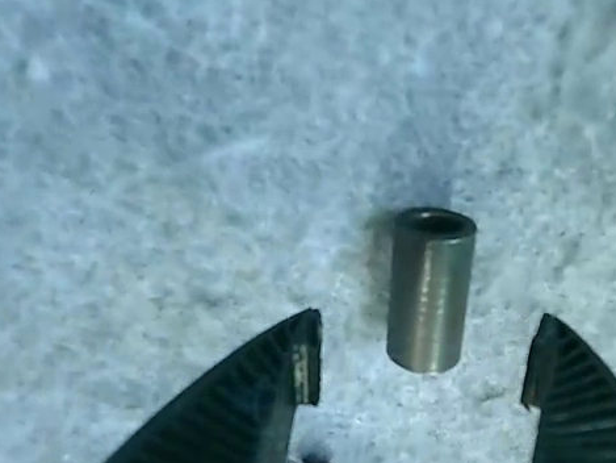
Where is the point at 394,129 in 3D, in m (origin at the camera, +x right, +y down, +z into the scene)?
(0.018, -0.022, 0.125)

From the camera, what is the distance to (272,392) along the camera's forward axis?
10.3 cm

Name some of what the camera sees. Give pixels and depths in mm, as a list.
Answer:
- dark metal sleeve [432,288]: 125 mm

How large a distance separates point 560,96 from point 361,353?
0.077 metres

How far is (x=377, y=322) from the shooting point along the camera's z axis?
0.475ft

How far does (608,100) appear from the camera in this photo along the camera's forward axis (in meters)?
0.128

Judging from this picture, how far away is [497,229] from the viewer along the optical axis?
0.453 ft

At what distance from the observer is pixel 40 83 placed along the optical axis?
114 mm

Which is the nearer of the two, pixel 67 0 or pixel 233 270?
pixel 67 0

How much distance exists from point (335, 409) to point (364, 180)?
2.45 inches

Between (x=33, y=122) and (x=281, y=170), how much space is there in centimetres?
4.7

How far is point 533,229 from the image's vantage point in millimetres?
139

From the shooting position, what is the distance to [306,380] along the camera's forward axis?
0.377 ft

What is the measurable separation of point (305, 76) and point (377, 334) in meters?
0.065

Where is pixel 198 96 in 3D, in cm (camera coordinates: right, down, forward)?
(-2.1, -2.6, 11.8)

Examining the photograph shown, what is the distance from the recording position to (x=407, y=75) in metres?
0.120

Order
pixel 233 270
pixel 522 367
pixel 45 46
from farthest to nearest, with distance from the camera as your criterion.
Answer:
pixel 522 367, pixel 233 270, pixel 45 46

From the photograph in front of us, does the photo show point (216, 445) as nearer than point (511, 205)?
Yes
